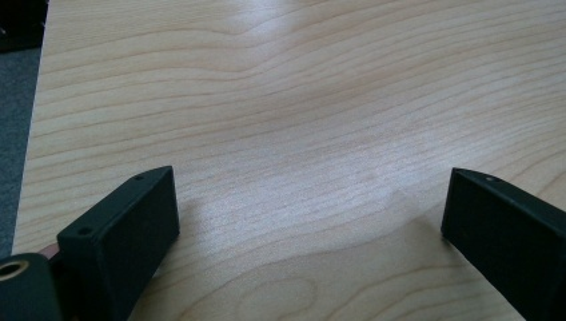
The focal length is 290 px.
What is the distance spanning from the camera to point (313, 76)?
0.13m

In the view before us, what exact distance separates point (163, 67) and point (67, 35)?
0.06 m

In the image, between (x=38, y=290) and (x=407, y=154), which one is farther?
(x=407, y=154)

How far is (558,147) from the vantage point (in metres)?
0.11

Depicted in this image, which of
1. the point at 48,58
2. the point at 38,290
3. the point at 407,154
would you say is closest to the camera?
the point at 38,290

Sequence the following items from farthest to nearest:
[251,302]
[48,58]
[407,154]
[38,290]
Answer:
[48,58]
[407,154]
[251,302]
[38,290]

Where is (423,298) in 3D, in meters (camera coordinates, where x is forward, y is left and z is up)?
(0.088, -0.043, -0.042)

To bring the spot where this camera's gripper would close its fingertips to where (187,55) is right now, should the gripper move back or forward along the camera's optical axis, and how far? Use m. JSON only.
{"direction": "forward", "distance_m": 0.022}

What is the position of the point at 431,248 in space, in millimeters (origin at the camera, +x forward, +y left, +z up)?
(95, -49, -29)

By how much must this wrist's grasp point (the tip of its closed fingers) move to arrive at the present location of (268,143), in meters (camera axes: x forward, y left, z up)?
(0.000, 0.015, 0.014)

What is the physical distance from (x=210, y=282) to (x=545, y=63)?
17.4cm

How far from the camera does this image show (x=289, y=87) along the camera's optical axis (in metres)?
0.13

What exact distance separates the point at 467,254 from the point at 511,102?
0.08m

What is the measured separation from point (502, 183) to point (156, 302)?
103 millimetres

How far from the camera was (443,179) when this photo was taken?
0.351 ft

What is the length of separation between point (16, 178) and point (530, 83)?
1.10m

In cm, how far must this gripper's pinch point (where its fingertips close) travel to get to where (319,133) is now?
1.9

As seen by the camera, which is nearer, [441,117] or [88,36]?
[441,117]

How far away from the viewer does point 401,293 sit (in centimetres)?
8.9

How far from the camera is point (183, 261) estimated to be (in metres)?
0.09

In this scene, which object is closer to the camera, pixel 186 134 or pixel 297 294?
pixel 297 294

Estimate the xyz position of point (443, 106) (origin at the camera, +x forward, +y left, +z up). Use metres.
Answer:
(0.123, -0.068, 0.023)

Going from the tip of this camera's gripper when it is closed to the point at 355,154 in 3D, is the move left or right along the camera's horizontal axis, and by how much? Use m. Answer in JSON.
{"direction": "right", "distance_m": 0.018}

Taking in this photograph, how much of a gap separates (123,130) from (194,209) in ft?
0.15

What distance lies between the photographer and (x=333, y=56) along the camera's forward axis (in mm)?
136

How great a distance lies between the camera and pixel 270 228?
0.322ft

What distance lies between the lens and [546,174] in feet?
0.35
